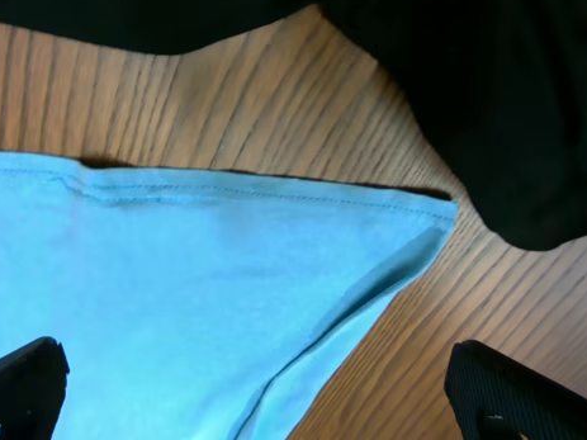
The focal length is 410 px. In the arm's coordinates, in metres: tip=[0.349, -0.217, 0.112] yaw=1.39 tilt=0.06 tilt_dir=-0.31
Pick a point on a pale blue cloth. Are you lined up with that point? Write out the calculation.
Pale blue cloth: pixel (211, 280)
Spot straight below the gripper: (259, 167)
Offset right in the picture ~ -0.026 m
Offset up in the picture ~ -0.067 m
Picture right, in the arm's axes = (cos(yaw), sin(yaw)) = (cos(1.39), sin(1.39)) = (0.180, 0.984)
Picture up, in the arm's axes = (-sin(yaw), cos(yaw)) = (-0.984, 0.180)
Move = offset right * picture right + offset up * picture up = -0.026 * (0.180, 0.984) + (-0.067) * (-0.984, 0.180) = (0.061, -0.038) m
New position = tip + move = (0.349, -0.217) + (0.061, -0.038) = (0.410, -0.255) m
Length of the move = sqrt(0.061**2 + (-0.038)**2) = 0.072 m
Lined up (within 0.02 m)? 0.072 >= 0.02, so no
